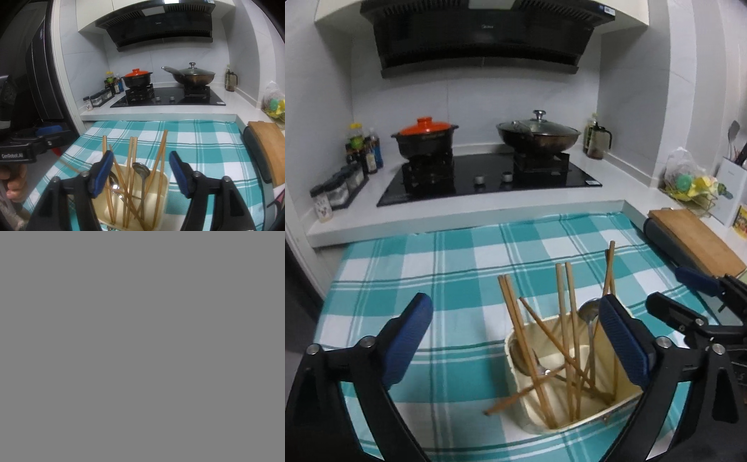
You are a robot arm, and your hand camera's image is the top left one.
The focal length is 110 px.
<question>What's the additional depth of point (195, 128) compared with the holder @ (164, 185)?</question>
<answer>296 mm, approximately.</answer>
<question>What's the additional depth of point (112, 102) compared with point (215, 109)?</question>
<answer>384 mm, approximately.</answer>
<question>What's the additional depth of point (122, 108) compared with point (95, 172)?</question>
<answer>604 mm, approximately.</answer>
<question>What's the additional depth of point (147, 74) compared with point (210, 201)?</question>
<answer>550 mm, approximately.</answer>
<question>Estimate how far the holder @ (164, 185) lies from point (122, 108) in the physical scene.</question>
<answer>About 579 mm apart.</answer>
